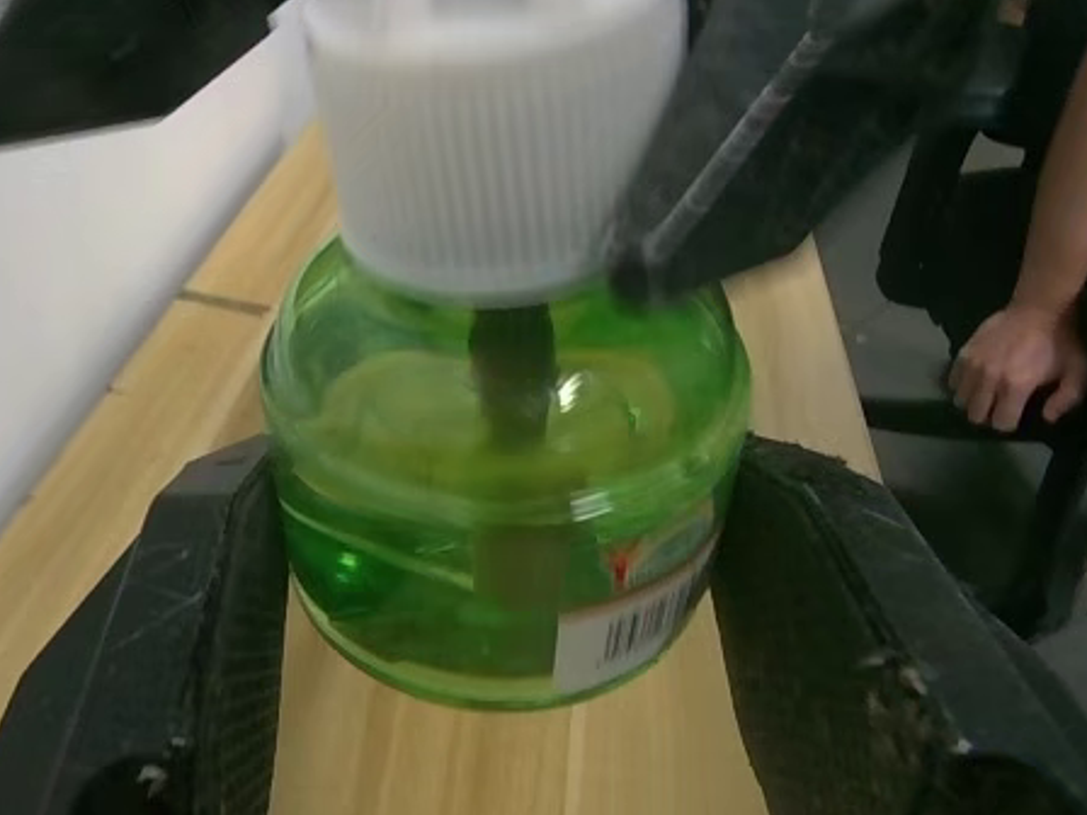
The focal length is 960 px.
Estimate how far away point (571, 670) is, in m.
0.09
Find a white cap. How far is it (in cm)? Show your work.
Position in the image: (491, 112)
Endpoints: (309, 52), (683, 52)
Span in the image = 683 - 309 = 374 px
Physical span ~ 2.4 cm
Depth = focal length * physical span / span in the image = 960 * 2.4 / 374 = 6.2 cm
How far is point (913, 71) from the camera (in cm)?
6.6
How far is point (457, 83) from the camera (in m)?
0.06
